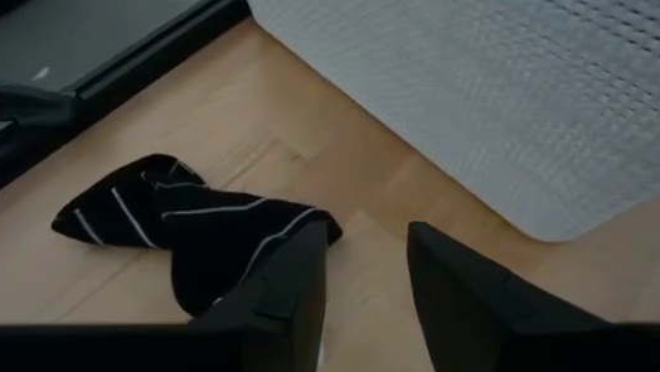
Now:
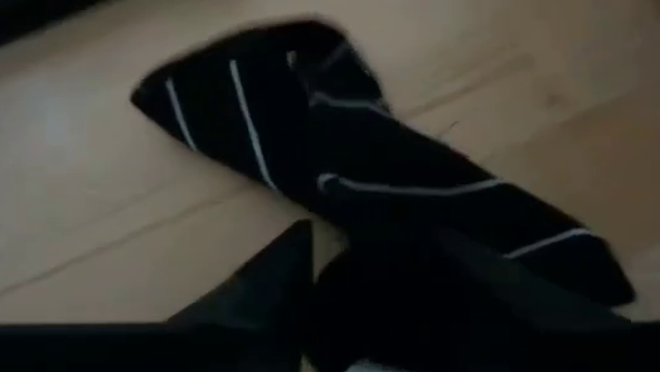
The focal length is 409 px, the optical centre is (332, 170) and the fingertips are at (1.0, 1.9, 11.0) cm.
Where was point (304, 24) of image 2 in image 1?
[150, 156]
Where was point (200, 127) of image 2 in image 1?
[102, 230]
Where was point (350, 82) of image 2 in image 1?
[181, 183]
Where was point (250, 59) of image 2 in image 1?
[122, 183]
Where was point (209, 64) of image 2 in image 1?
[99, 197]
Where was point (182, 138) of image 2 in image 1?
[91, 240]
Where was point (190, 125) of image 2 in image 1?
[96, 230]
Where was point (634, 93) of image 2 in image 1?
[333, 142]
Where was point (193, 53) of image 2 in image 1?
[87, 193]
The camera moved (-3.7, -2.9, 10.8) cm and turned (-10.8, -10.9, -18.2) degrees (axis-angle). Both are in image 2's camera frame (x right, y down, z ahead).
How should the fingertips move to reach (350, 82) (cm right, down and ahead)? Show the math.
In image 1: (181, 183)
Lens distortion: small
Corrected for the turn = (181, 183) rotated by (10.8, 10.9, 18.2) degrees = (277, 73)
Shift in x = 277 − 350 = -73 px
Pixels from centre = 277 − 332 = -55 px
Depth = (focal length × move right − pixels from centre × move ahead) ÷ shift = (409 × (-3.7) − (-55) × 10.8) ÷ (-73) = (-1513.3 − (-594)) ÷ (-73) = -919.3 ÷ (-73) = 12.6 cm
Right of the camera = (x − centre x) × depth ÷ focal length = (350 − 332) × 12.6 ÷ 409 = 0.6 cm
Down from the camera = (y − centre y) × depth ÷ focal length = (82 − 170) × 12.6 ÷ 409 = -2.7 cm
Offset = (right, down, depth) − fingertips = (0.6, -2.7, 12.6) − (1.0, 1.9, 11.0) = (-0.4, -4.6, 1.6) cm
Is that point where the fingertips would close? no
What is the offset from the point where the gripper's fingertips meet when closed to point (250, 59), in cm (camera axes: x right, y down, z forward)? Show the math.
In image 1: (122, 183)
Lens distortion: small, but the point shifts too little to triangulate reliably
Estimated depth ≈ 12.9 cm
Right of the camera = (x − centre x) × depth ÷ focal length = (250 − 332) × 12.9 ÷ 409 = -2.6 cm
Down from the camera = (y − centre y) × depth ÷ focal length = (59 − 170) × 12.9 ÷ 409 = -3.5 cm
Offset = (right, down, depth) − fingertips = (-2.6, -3.5, 12.9) − (1.0, 1.9, 11.0) = (-3.6, -5.4, 1.9) cm
Is that point where the fingertips would close? no
